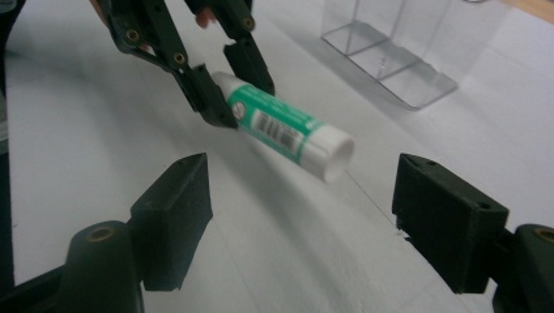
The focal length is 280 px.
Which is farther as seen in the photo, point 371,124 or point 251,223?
point 371,124

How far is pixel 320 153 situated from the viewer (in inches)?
5.15

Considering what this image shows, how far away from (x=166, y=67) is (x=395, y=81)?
18.8 centimetres

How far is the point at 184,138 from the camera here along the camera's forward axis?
8.37 inches

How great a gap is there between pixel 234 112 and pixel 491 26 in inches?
7.22

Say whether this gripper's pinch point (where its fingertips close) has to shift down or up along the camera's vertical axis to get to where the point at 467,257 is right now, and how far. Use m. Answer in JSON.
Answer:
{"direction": "down", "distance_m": 0.017}

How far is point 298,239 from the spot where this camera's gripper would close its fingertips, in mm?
69

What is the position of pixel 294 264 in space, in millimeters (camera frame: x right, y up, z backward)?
(11, -61, -160)

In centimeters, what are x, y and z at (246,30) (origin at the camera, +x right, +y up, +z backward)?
(-1.7, 7.2, -16.0)

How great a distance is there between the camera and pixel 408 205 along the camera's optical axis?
0.304ft

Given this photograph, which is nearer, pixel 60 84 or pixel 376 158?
pixel 376 158

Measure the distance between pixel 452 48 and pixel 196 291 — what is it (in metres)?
0.225

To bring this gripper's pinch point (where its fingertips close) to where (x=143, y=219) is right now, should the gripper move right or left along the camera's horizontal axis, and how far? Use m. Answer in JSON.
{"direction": "left", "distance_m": 0.040}

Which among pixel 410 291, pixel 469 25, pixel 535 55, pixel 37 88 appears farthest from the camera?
pixel 535 55

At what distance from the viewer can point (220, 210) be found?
179mm

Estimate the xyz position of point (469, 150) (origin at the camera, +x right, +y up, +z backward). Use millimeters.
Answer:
(140, 5, -204)

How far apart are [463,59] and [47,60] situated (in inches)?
14.15

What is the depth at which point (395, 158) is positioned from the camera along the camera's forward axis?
200 millimetres

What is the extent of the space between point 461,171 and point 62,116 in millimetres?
305

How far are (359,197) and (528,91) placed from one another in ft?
0.616

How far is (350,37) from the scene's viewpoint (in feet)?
0.884

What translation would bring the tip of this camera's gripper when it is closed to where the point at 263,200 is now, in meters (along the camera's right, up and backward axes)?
(-0.017, -0.019, -0.070)

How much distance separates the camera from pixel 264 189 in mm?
187

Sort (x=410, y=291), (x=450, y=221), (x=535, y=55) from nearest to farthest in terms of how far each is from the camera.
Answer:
(x=450, y=221) → (x=410, y=291) → (x=535, y=55)

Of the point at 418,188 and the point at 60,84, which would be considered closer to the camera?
the point at 418,188

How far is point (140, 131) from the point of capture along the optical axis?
218 mm

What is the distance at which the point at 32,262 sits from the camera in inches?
6.34
